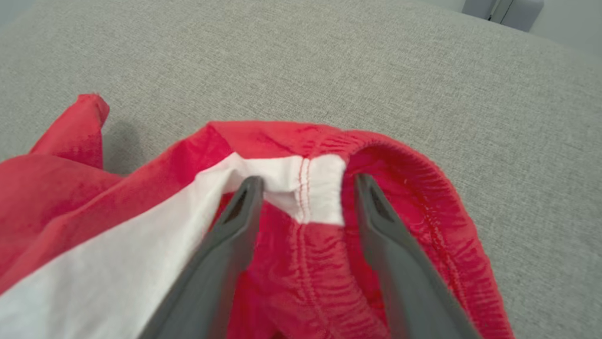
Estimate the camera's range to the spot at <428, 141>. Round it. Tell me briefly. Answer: 18 cm.
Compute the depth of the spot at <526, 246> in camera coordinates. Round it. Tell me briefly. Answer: About 14 cm.
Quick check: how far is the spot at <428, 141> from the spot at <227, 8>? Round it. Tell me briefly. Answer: Somewhere around 21 cm.
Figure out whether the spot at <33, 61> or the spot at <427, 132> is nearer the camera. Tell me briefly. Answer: Going with the spot at <427, 132>.
